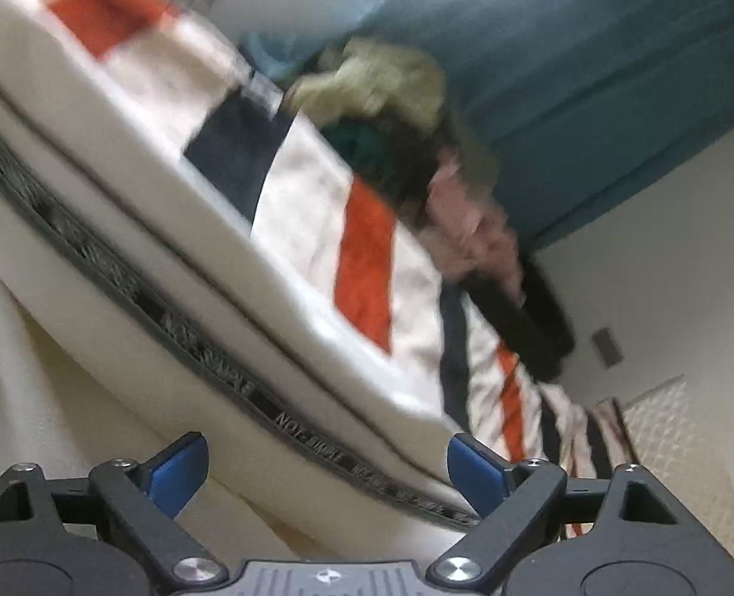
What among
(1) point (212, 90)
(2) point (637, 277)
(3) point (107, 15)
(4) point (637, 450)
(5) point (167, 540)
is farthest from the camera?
(2) point (637, 277)

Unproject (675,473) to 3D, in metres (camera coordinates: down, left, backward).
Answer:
(0.563, -1.067, -1.161)

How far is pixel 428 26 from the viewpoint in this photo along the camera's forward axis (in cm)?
136.2

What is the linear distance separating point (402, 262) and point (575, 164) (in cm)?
165.1

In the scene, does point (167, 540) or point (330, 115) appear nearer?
point (167, 540)

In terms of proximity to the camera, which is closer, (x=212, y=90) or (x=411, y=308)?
(x=212, y=90)

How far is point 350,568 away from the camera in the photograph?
5.8 centimetres

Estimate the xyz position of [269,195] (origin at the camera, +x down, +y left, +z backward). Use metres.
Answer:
(-0.108, 0.100, -0.449)

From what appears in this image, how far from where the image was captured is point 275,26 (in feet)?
4.407

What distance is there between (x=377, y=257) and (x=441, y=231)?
32.77 inches

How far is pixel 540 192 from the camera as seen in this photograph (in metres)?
1.965

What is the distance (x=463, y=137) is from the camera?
1.493m

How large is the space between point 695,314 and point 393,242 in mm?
1598

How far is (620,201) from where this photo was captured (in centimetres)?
199.8

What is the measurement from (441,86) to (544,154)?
0.685 metres

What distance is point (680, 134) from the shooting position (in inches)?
68.47

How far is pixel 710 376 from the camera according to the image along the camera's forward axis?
132.6cm

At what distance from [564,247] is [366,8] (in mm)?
1470

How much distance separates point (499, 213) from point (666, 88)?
1130 mm

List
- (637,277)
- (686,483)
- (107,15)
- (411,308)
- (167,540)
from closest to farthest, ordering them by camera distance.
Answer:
(167,540) < (107,15) < (411,308) < (686,483) < (637,277)

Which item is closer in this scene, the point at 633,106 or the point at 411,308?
the point at 411,308

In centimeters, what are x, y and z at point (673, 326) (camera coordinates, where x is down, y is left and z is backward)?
(8.8, -128.7, -154.1)

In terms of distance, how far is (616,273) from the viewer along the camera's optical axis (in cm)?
185.6
